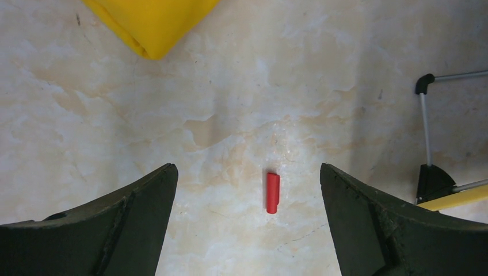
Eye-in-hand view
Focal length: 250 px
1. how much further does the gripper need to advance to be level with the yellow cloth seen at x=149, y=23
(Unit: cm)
9.6
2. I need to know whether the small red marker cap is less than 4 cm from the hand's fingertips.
no
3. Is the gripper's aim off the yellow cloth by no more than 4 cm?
no
